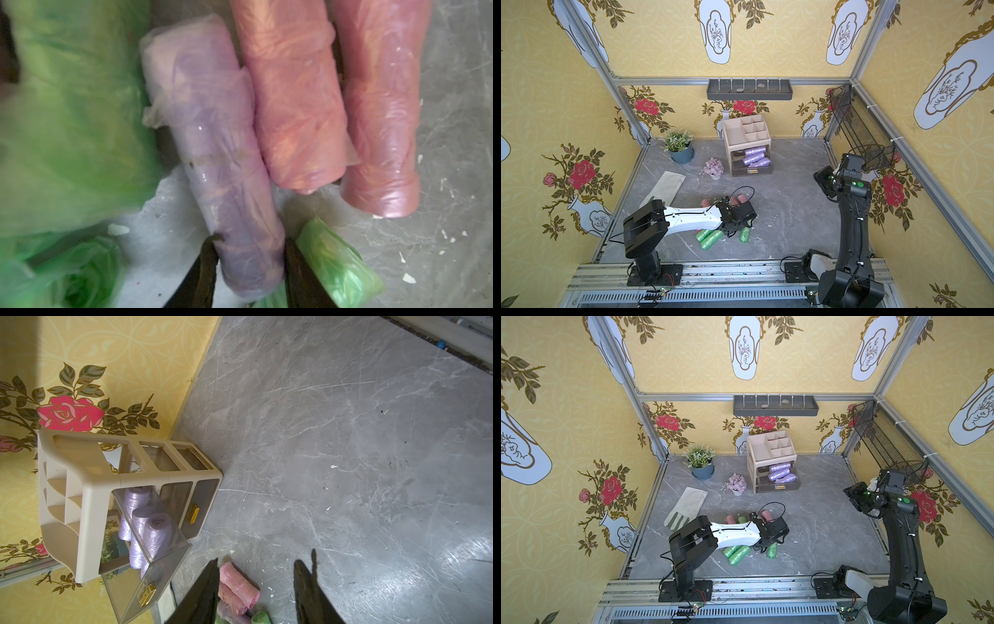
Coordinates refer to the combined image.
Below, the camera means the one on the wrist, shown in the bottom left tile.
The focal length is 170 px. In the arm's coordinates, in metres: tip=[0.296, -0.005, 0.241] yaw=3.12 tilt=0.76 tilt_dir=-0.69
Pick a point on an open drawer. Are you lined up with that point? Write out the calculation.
Open drawer: at (160, 572)
Where the gripper would land if lowered straight down: (340, 502)
Offset right in the image ≈ -0.195 m
Offset up in the image ≈ -0.089 m
Image right, in the arm's axes = (cos(yaw), sin(yaw)) = (cos(3.12), sin(3.12)) = (-1.000, 0.022)
Image up, in the arm's axes = (-sin(yaw), cos(yaw)) = (-0.022, -1.000)
Move = offset right · image right + offset up · image up = -0.195 · (-1.000, 0.022) + (-0.089) · (-0.022, -1.000) = (0.197, 0.085) m
Target = tip + move = (0.296, -0.005) + (0.197, 0.085) = (0.493, 0.080) m
Distance to move = √(0.197² + 0.085²) = 0.215 m
Lined up (within 0.02 m)? 0.215 ≥ 0.02, so no
